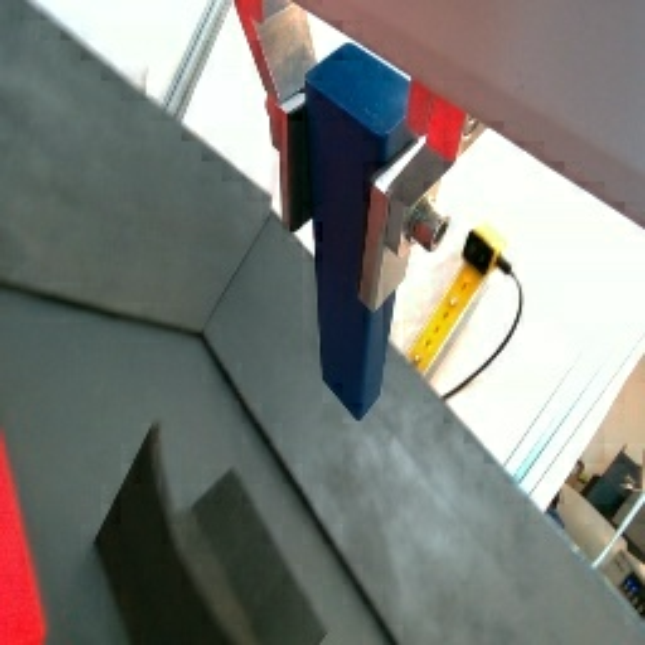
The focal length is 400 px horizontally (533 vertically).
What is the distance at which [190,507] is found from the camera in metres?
0.32

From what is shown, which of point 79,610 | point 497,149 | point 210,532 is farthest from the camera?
point 497,149

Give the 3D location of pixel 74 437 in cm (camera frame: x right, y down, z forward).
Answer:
(-17.9, 6.3, 29.1)

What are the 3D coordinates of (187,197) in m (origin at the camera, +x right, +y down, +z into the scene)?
(-0.168, -0.127, 0.521)

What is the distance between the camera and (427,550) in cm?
40.8

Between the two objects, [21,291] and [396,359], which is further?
[396,359]

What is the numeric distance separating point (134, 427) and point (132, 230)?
191 millimetres

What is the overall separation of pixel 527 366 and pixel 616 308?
118mm

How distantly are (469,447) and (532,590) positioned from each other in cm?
12.5

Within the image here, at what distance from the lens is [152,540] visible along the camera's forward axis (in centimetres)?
22.2

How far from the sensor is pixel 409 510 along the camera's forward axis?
42.9cm

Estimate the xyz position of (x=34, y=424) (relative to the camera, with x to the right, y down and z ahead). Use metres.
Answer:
(-0.198, 0.053, 0.275)

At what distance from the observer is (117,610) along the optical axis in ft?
0.75

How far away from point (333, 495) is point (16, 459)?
289mm

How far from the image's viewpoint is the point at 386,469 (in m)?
0.45

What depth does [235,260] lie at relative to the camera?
1.957 ft

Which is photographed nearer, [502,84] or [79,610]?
[502,84]

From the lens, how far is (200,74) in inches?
36.39

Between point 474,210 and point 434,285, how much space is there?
0.358 ft

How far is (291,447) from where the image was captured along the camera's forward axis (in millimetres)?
456

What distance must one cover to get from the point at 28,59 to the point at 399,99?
411 millimetres

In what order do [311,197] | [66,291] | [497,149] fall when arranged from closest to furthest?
[311,197], [66,291], [497,149]

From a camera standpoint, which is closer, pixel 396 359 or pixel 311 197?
pixel 311 197
